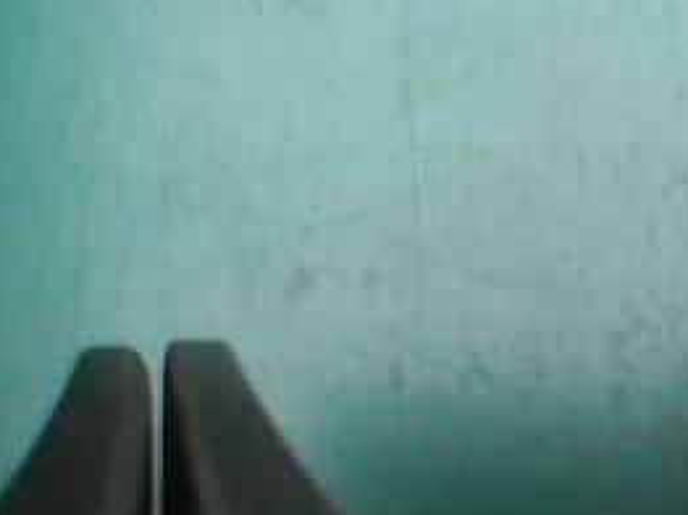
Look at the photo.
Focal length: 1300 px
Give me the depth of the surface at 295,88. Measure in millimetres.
332

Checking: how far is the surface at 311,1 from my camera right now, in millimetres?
340

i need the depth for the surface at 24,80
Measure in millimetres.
316

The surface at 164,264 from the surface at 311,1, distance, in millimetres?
83

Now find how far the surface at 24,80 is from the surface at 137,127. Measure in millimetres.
31

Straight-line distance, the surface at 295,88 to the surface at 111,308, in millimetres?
75

